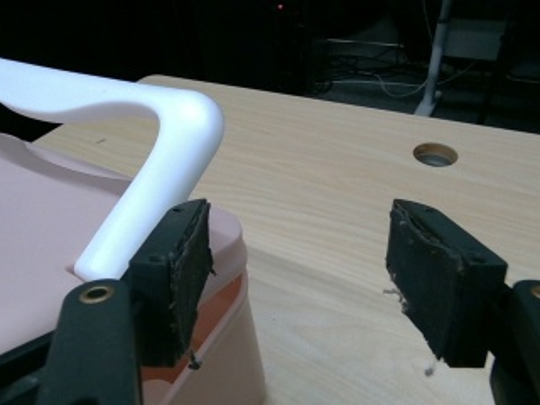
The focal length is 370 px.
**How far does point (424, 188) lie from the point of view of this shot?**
15.5 in.

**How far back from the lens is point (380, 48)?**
83.0 in.

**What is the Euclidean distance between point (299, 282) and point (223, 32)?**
59.8 in.

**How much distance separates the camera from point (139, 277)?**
2.8 in.

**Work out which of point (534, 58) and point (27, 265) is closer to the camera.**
Point (27, 265).

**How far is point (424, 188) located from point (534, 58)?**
37.6 in.

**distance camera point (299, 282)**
12.6 in.

